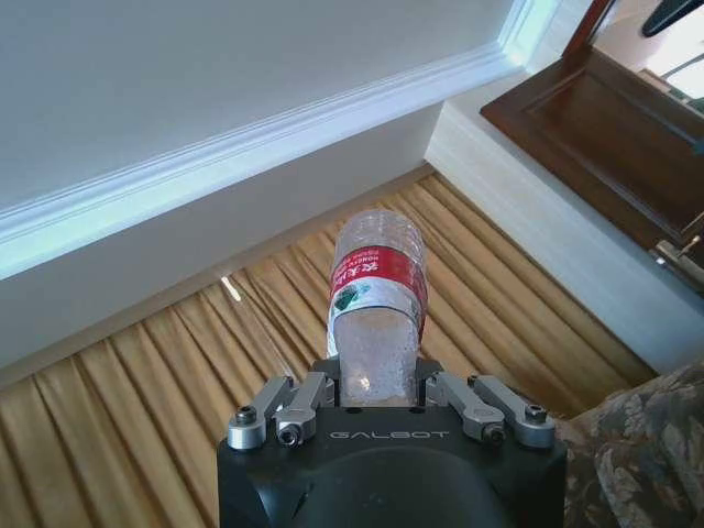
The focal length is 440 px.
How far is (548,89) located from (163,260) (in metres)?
2.09

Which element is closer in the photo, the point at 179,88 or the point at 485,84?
the point at 179,88

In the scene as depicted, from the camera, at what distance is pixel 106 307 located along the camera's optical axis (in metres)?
1.92

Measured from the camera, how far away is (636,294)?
6.558ft

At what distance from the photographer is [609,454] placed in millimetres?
1222

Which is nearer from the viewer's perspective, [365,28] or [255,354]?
[365,28]

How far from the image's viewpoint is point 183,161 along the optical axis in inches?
71.22

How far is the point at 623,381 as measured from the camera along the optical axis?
8.146 ft

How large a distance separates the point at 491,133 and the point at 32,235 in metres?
2.07

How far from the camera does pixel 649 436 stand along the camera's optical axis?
111.0 centimetres

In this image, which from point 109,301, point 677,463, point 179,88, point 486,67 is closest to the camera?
point 677,463

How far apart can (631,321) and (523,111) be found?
116.1cm

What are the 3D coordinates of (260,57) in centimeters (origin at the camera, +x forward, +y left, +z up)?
(172.0, 37.2, 84.5)

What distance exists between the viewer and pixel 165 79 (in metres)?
1.53

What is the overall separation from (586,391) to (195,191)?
2326 millimetres

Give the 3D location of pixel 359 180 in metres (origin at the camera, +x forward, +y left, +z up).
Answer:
(2.496, -0.033, 0.510)

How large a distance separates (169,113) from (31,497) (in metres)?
1.68

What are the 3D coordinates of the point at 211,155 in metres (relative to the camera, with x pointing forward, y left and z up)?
(1.859, 0.609, 0.490)

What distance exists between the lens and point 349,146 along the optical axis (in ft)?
7.06

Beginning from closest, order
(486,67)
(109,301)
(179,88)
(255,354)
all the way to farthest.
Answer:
(179,88), (109,301), (255,354), (486,67)

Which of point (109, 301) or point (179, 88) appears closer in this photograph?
point (179, 88)

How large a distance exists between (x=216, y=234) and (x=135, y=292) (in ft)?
1.46

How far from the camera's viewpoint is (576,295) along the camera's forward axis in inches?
89.16
